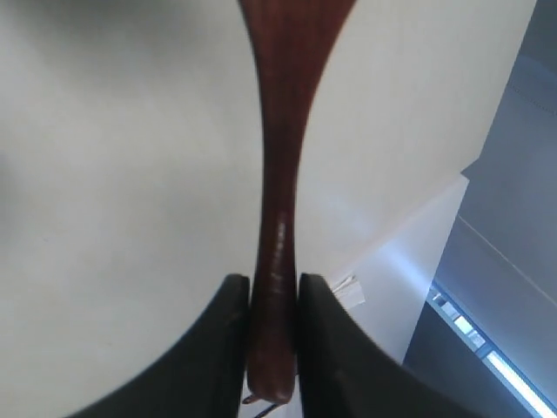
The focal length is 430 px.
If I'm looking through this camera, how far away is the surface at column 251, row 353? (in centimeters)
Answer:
10.6
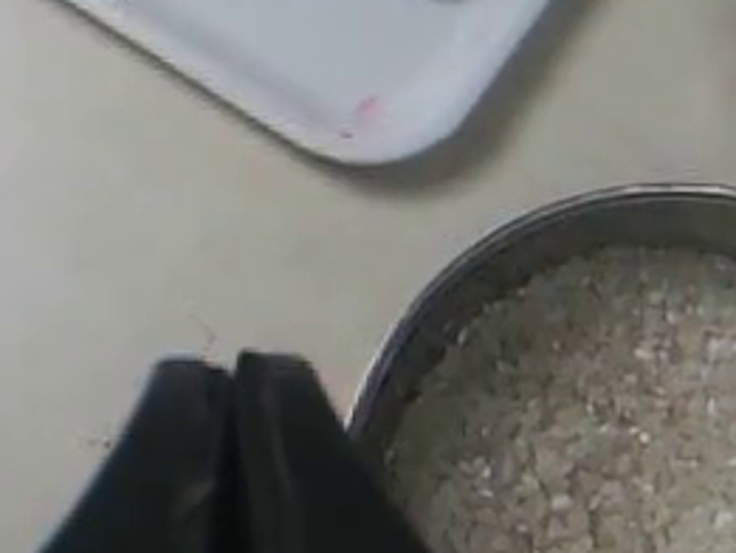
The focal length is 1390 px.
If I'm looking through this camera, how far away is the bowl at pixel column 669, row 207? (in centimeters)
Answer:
29.0
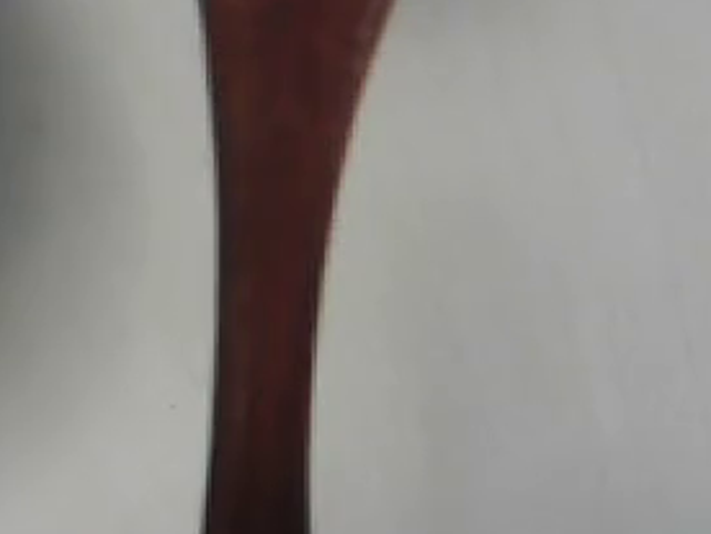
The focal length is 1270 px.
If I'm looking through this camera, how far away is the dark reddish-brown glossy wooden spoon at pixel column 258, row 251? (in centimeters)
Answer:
9.4
